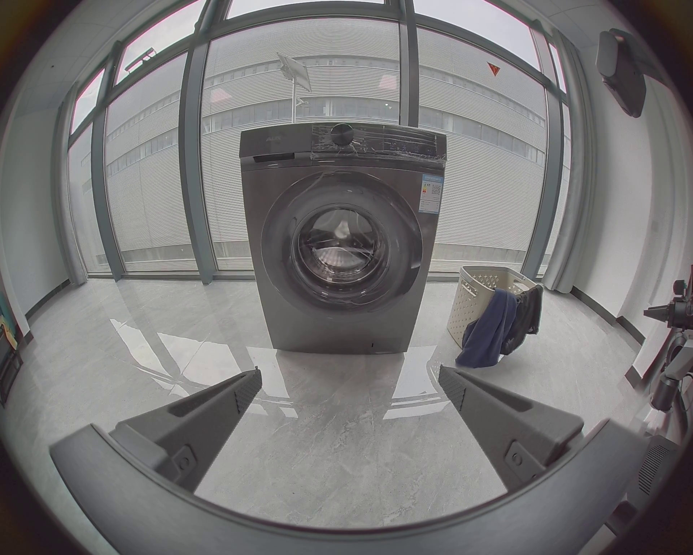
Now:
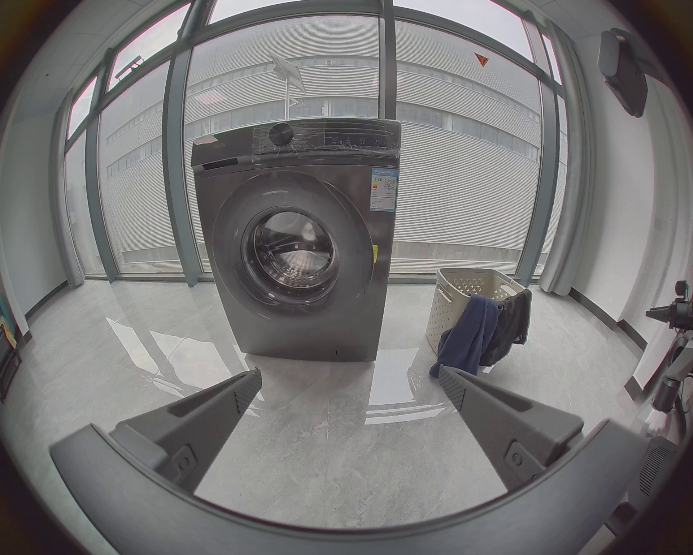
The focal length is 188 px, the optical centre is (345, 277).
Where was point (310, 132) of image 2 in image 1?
[370, 136]
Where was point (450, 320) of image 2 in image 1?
[475, 312]
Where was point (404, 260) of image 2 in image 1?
hidden
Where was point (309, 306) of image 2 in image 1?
[355, 301]
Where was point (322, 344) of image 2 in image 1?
[359, 337]
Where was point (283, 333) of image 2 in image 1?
[322, 328]
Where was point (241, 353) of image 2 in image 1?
[273, 350]
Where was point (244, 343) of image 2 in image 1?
[277, 340]
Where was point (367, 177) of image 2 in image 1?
[418, 181]
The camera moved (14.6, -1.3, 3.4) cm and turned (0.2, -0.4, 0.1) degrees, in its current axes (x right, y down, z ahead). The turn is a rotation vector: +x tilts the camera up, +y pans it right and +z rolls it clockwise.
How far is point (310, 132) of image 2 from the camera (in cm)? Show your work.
Same point in image 1: (370, 136)
Lens distortion: too large to triangulate
Depth ~ 37.3 cm
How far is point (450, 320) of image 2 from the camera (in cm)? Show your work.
Same point in image 1: (475, 312)
Lens distortion: too large to triangulate
Depth ~ 64.1 cm
